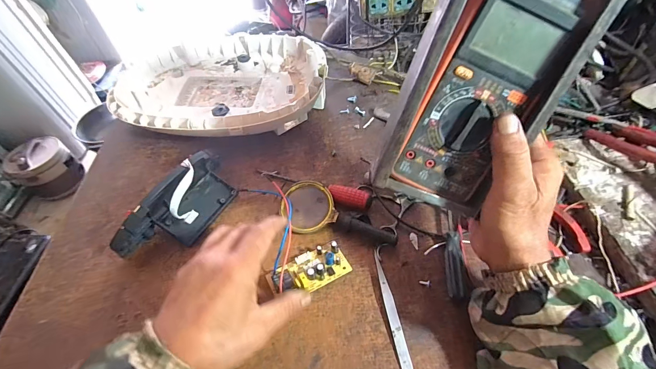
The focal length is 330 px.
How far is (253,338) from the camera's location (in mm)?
260

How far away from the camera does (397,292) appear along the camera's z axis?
0.353 m

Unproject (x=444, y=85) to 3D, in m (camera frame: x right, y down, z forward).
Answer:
(0.091, -0.078, 0.255)

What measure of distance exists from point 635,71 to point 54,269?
908mm

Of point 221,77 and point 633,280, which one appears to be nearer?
point 633,280

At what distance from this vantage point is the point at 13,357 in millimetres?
325

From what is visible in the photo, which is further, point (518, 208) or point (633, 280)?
point (633, 280)

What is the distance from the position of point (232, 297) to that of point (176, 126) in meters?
0.307

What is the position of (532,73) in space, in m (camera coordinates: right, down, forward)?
(0.152, -0.083, 0.242)

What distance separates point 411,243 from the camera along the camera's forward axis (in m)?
0.391

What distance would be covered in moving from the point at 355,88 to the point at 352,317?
0.402 meters

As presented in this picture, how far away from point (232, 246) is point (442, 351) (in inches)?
8.90

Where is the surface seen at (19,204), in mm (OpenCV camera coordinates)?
(-1393, 91, 1468)

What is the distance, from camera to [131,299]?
35.8 centimetres

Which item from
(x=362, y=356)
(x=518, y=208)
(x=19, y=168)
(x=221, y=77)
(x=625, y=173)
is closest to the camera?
(x=518, y=208)

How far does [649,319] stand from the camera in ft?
1.054

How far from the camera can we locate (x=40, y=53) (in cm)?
150.1

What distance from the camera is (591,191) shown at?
39.8cm

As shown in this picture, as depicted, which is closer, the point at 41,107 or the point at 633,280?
the point at 633,280

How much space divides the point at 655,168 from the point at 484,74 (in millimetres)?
347

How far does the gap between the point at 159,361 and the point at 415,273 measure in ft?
0.845

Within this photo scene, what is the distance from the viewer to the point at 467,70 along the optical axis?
9.64 inches

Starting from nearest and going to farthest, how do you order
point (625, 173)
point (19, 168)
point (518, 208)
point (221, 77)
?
point (518, 208)
point (625, 173)
point (221, 77)
point (19, 168)
